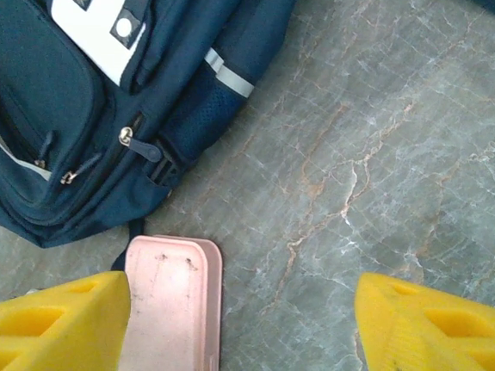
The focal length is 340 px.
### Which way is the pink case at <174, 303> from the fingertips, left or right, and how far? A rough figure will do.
left: 5cm

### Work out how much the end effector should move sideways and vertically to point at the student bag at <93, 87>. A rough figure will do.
left: 12cm, up: 1cm

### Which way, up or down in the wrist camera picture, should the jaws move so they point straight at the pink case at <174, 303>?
down

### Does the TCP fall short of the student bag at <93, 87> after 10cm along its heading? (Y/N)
Y

